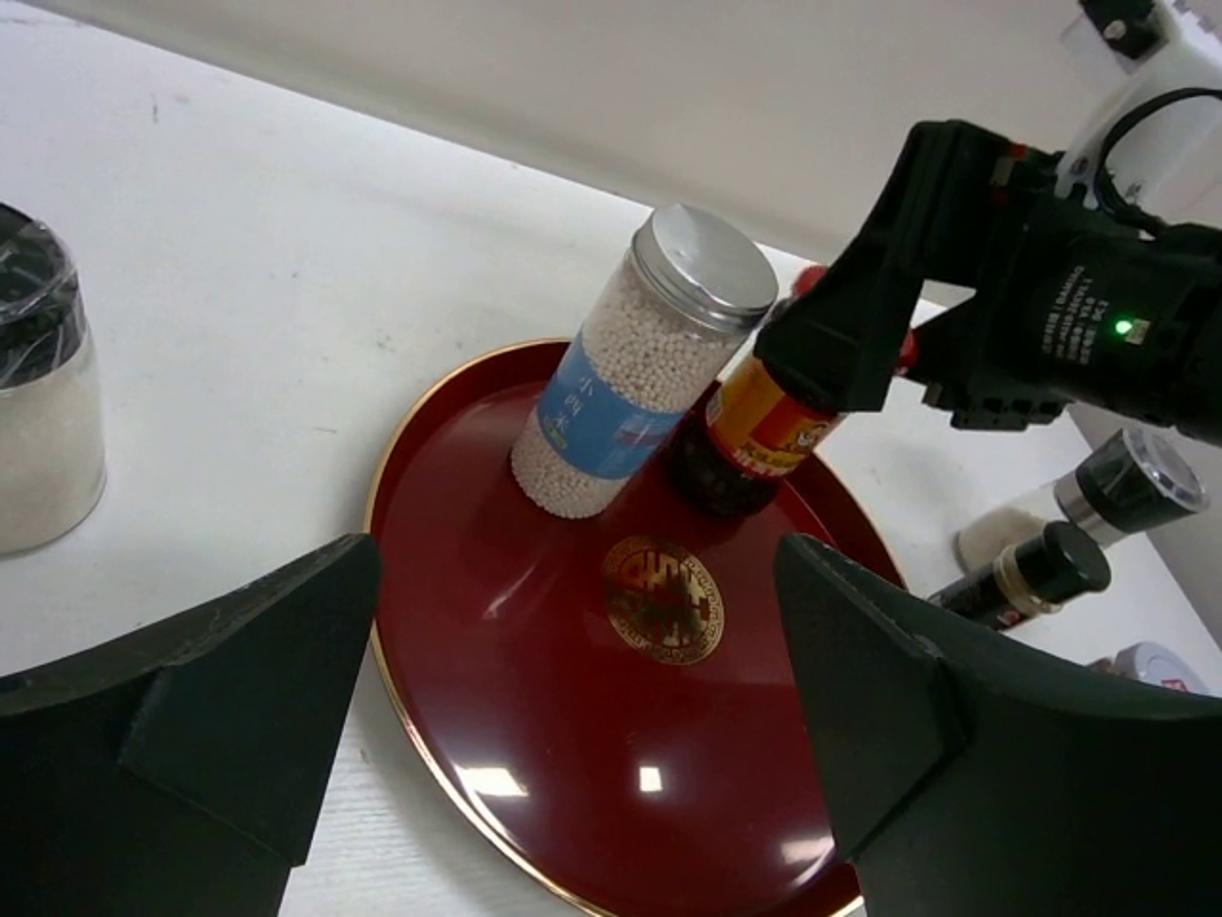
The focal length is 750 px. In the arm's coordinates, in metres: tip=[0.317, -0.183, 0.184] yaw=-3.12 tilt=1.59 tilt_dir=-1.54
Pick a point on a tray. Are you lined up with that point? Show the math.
Tray: at (587, 673)
Where the gripper would land if lowered straight down: (370, 796)
Error right in the picture ~ 0.082 m
Error up in the picture ~ 0.062 m
Picture right, in the arm's axes = (cos(yaw), sin(yaw)) = (cos(-3.12), sin(-3.12)) = (-1.000, -0.022)
Picture up, in the arm's axes = (-sin(yaw), cos(yaw)) = (0.022, -1.000)
Move = error right * picture right + error up * picture up = 0.082 * (-1.000, -0.022) + 0.062 * (0.022, -1.000) = (-0.081, -0.064) m
New position = tip + move = (0.317, -0.183) + (-0.081, -0.064) = (0.236, -0.247) m
Length of the move = sqrt((-0.081)**2 + (-0.064)**2) = 0.103 m
Lined up (within 0.02 m)? 0.103 >= 0.02, so no
